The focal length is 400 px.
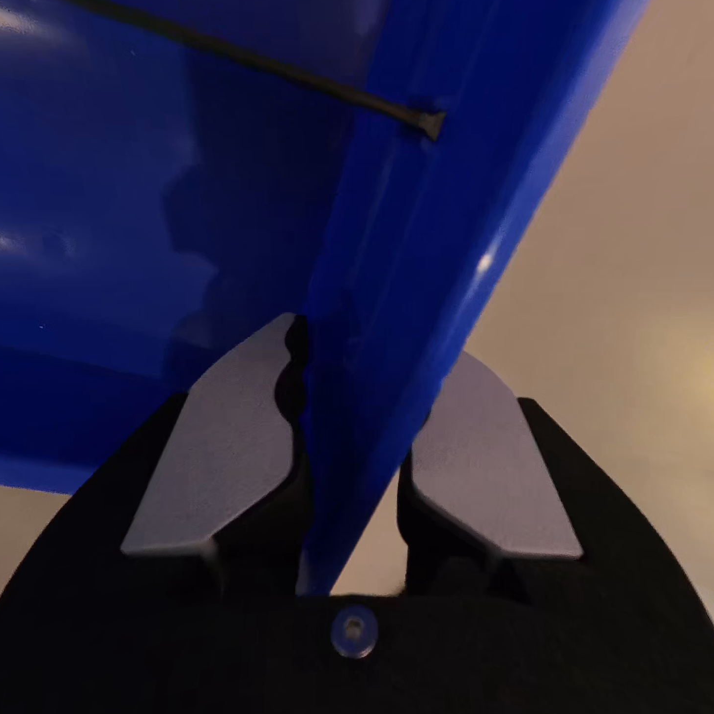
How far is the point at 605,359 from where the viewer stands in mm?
190

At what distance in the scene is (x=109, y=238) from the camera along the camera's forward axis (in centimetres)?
14.3

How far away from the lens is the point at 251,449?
0.08m

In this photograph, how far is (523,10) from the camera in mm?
61

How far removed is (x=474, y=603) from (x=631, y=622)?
2.2 cm

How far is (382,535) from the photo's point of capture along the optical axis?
256 millimetres

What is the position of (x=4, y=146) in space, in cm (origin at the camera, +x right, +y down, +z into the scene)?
(-11.2, -6.7, 12.6)

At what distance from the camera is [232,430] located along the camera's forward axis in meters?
0.08

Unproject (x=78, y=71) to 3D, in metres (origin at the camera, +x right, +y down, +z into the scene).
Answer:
(-0.083, -0.084, 0.117)

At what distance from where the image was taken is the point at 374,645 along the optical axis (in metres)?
0.05

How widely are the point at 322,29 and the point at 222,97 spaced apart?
3.6cm

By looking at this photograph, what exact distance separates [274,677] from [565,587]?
0.04 meters

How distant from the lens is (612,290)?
171mm

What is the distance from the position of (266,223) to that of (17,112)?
0.08 meters

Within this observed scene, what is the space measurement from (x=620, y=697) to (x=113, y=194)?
17.2 centimetres

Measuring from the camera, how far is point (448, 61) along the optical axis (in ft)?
0.27

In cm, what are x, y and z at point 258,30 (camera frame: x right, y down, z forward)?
(-2.9, -9.5, 11.6)
